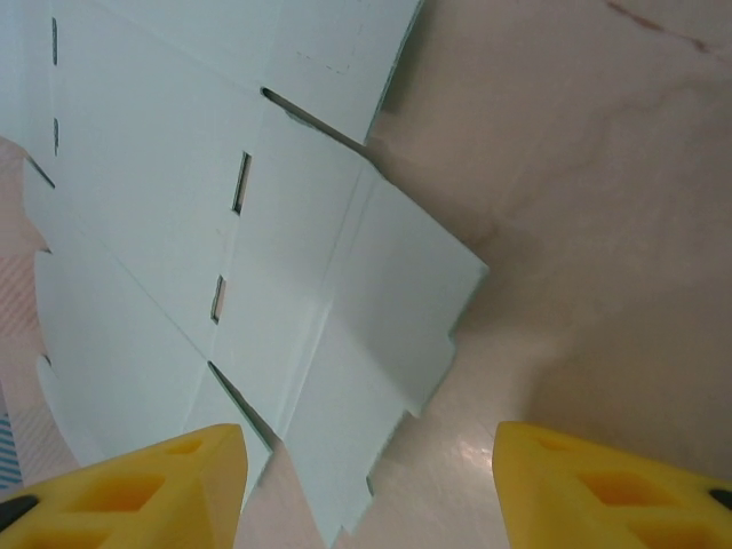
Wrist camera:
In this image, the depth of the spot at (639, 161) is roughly 7.5 cm.
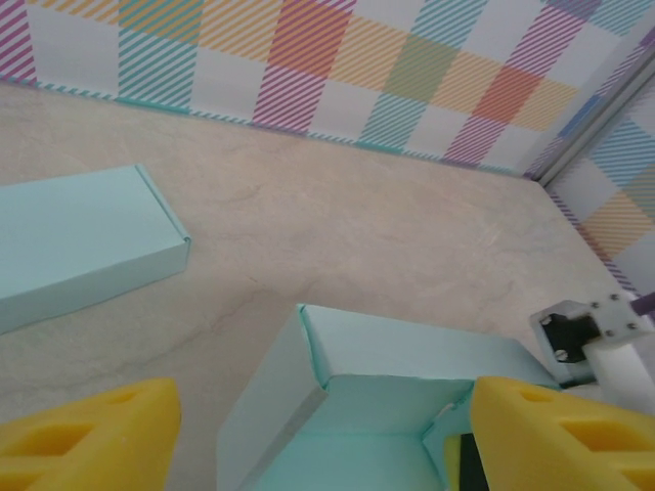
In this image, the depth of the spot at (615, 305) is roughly 17.8 cm.
